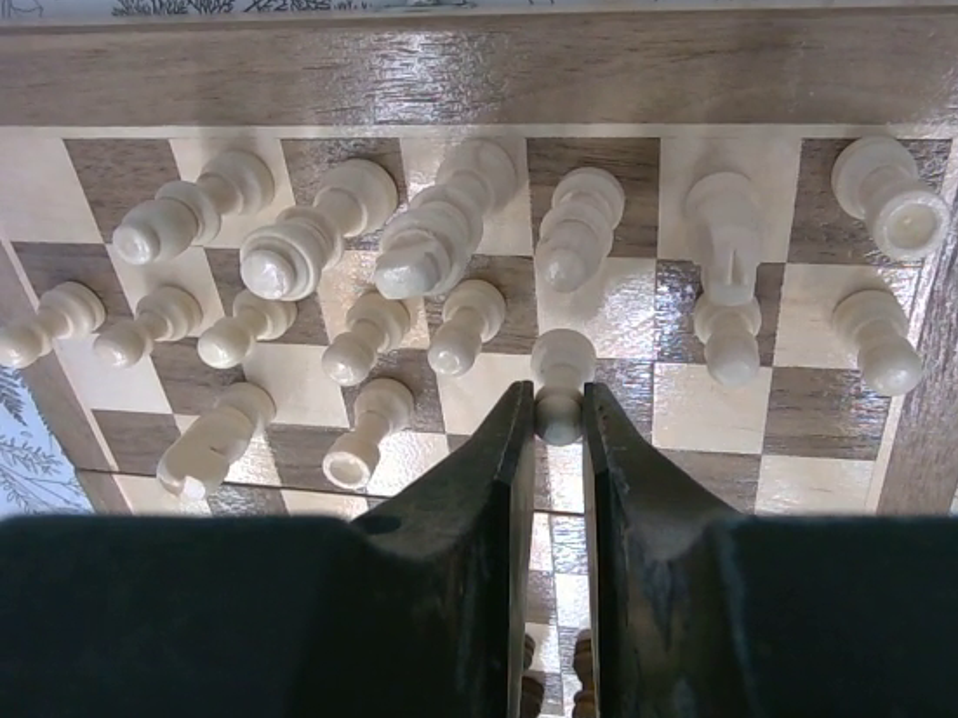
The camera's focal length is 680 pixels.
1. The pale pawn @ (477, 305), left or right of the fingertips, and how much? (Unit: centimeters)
left: 2.0 cm
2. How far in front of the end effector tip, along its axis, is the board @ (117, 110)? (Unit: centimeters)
~6.6 cm
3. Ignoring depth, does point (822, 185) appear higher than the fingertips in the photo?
yes
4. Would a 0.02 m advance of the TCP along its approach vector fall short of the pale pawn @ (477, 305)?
yes
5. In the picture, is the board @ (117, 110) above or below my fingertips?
above
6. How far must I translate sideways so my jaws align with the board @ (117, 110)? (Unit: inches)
left: 4.3 in
